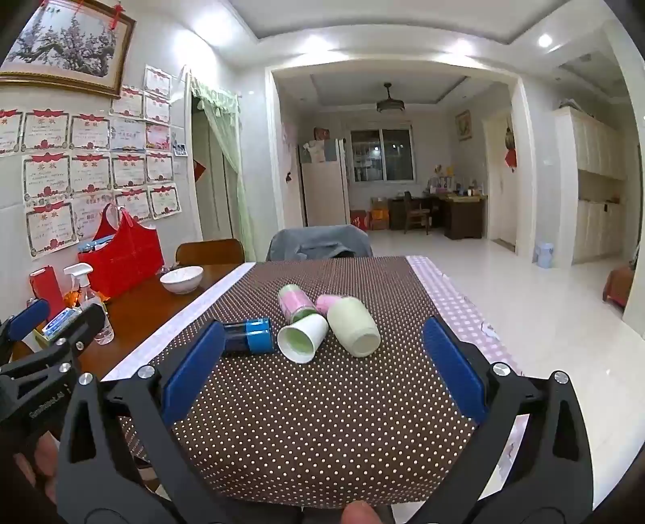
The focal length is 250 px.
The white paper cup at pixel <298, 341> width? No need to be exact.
It's about 67mm across.

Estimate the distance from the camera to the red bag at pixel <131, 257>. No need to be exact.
Depth: 820mm.

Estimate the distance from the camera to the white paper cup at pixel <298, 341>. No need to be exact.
The camera is 421mm from the white paper cup at pixel <298, 341>.

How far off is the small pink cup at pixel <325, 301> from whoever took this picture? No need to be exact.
508mm, roughly.

